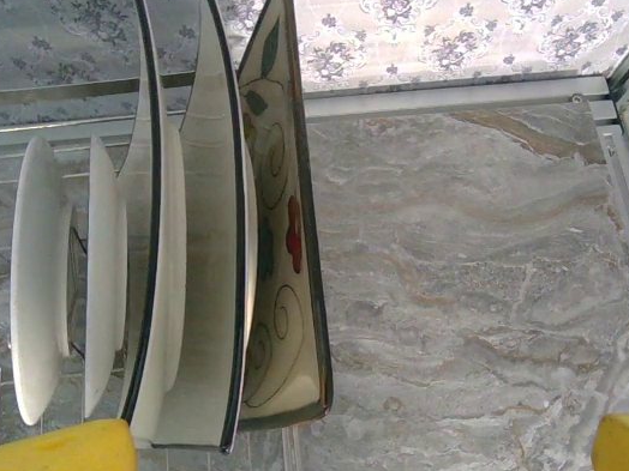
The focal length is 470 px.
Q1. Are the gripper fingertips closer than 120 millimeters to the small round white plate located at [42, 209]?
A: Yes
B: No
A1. B

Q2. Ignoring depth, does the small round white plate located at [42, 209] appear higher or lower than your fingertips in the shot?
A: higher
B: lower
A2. A

